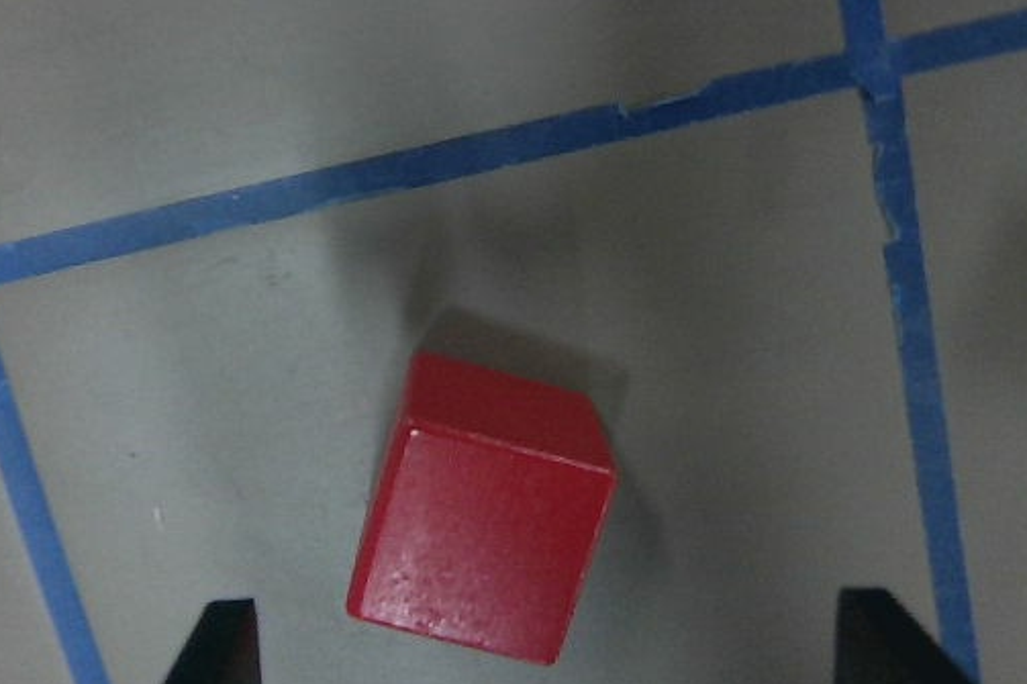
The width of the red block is 5.1 cm.
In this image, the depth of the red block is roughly 21.0 cm.
